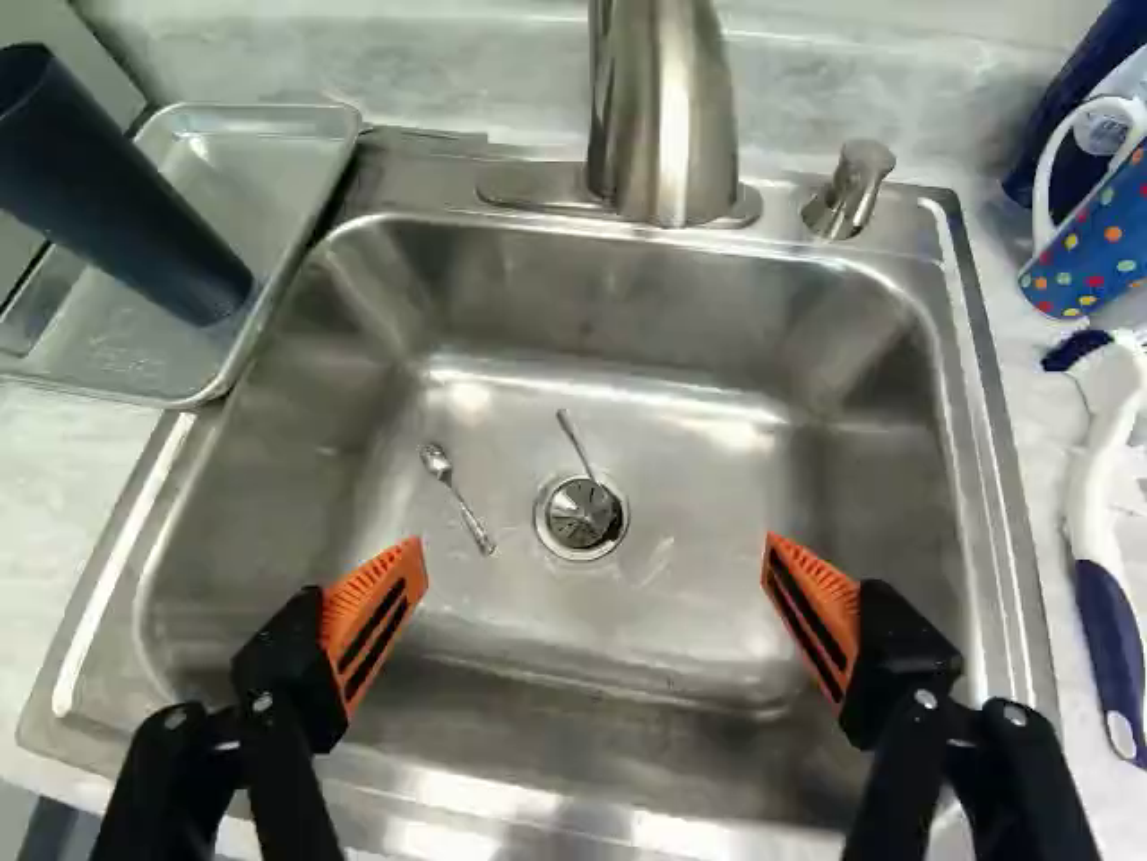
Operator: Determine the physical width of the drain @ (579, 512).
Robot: 4.4 inches wide.
